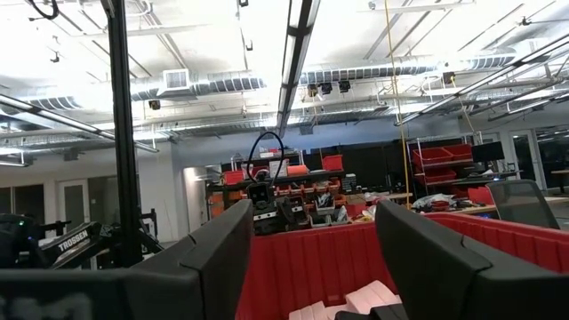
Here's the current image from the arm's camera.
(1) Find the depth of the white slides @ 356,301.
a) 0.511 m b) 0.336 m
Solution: a
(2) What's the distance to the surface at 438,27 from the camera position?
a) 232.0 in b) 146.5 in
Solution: b
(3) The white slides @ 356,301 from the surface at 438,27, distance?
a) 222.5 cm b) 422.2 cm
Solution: b
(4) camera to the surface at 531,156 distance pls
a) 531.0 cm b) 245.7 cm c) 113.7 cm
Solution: a
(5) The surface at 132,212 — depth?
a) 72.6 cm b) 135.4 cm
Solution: a
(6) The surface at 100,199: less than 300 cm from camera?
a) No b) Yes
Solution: a
